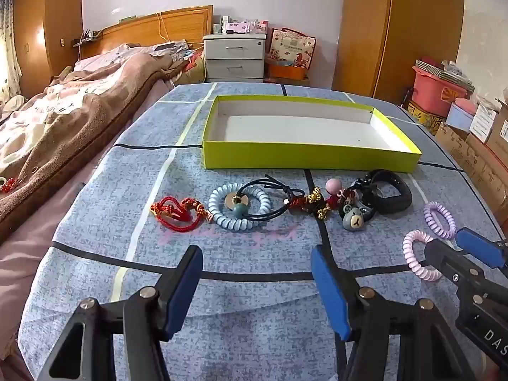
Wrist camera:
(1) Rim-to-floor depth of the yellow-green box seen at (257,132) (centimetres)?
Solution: ~3 cm
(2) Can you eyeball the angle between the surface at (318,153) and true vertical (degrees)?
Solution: ~1 degree
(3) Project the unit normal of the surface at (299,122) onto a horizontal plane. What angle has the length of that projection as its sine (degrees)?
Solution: ~1 degree
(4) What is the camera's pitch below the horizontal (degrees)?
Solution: ~44 degrees
